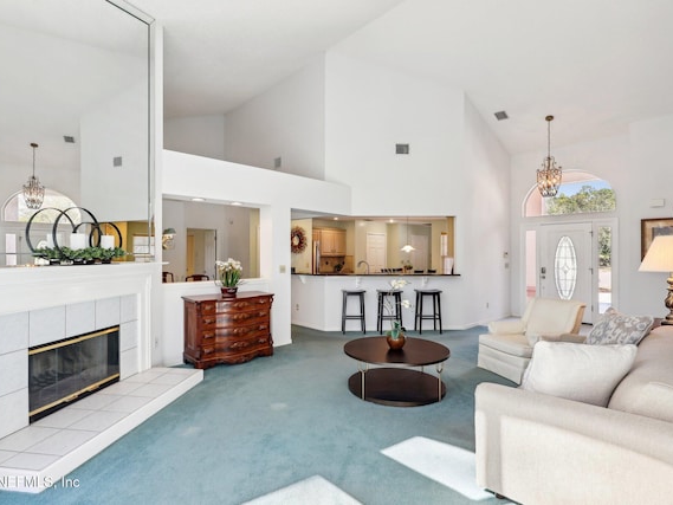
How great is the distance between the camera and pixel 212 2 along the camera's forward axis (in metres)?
4.11

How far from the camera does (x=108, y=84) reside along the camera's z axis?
12.5 ft

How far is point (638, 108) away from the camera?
6088 millimetres

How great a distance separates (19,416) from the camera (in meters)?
2.71

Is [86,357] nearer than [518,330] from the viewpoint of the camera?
Yes

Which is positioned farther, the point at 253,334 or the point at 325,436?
the point at 253,334

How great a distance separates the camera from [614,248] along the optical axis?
22.6 ft

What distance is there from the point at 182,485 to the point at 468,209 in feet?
19.8

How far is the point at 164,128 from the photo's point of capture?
7.97 m

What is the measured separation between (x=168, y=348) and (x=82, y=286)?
157 centimetres

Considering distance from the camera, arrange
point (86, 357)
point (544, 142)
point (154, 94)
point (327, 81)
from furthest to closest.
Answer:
point (544, 142) > point (327, 81) > point (154, 94) > point (86, 357)

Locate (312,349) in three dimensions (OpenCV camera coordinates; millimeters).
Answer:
(-341, 1380, 5431)

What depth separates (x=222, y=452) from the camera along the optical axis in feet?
8.55

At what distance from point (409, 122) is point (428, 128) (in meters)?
0.35

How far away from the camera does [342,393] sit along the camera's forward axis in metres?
3.74

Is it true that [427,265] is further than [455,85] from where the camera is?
Yes

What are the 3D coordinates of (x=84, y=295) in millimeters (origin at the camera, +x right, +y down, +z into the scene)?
(-2208, 373, 3295)

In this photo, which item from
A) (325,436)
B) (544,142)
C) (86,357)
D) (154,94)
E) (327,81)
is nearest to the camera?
(325,436)

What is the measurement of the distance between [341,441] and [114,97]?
391cm

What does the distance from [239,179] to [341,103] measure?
2.50 m

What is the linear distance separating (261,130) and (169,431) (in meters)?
6.12

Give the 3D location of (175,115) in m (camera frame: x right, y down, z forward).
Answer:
(-3.36, -2.86, 7.91)

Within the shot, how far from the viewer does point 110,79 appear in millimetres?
3827
